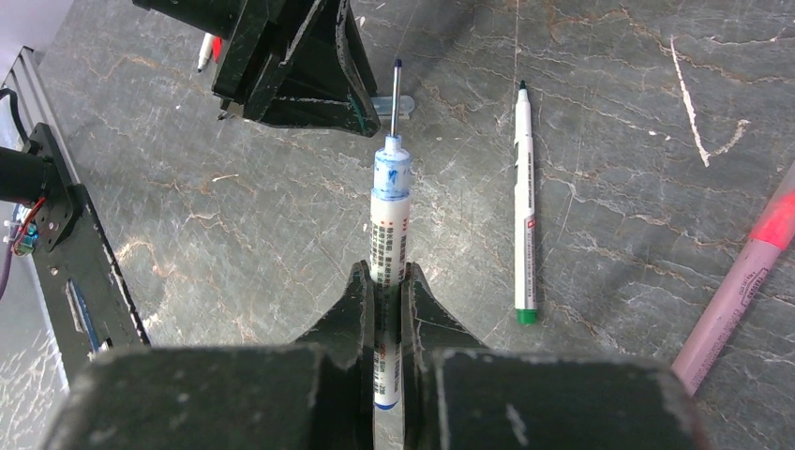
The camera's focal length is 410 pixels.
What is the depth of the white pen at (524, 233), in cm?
22.6
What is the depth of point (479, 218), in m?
0.233
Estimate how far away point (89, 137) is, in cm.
48.9
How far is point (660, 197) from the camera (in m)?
0.192
